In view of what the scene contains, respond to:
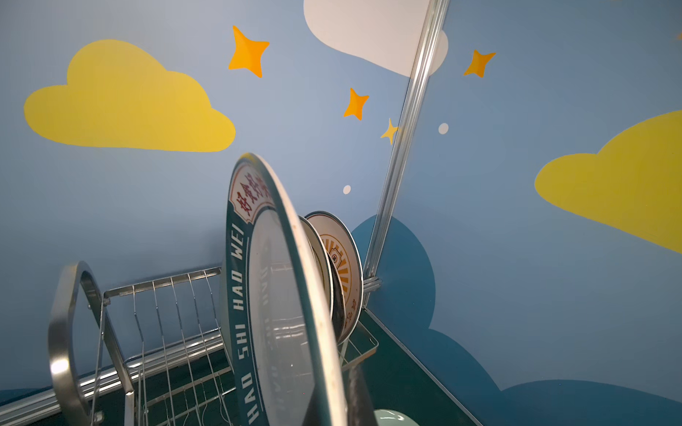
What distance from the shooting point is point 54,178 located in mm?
331

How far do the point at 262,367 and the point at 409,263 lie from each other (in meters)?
0.625

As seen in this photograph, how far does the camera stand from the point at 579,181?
1.497ft

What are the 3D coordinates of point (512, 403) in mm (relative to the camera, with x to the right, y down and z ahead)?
(404, 420, 554)

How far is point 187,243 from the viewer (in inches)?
18.61

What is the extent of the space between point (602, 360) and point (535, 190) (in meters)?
0.313

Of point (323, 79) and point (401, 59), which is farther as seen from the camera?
point (401, 59)

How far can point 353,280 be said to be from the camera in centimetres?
30.5

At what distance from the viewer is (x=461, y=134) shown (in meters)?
0.603

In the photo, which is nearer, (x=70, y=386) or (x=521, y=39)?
(x=70, y=386)

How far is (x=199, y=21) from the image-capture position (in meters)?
0.365

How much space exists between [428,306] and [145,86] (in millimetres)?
759

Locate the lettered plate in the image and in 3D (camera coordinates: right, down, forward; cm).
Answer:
(270,300), at (-4.8, 5.6, 16.2)

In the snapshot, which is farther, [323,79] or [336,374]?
[323,79]

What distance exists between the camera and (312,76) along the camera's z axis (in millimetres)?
492

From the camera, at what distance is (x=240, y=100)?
435mm

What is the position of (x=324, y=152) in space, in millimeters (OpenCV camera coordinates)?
(-39, -129, 584)

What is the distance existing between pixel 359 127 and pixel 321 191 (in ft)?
0.557
